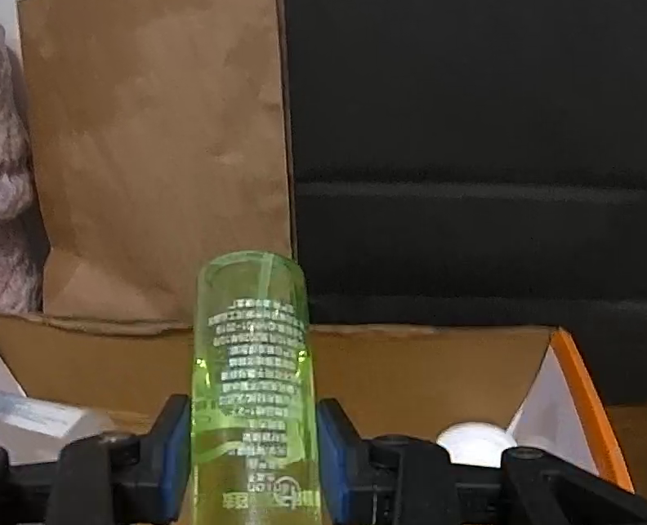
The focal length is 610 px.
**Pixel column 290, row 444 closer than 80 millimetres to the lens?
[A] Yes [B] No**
[B] No

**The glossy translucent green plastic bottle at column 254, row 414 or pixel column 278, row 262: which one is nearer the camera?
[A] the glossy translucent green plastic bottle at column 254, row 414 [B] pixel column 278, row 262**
[A] the glossy translucent green plastic bottle at column 254, row 414

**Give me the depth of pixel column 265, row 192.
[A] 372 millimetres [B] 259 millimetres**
[A] 372 millimetres

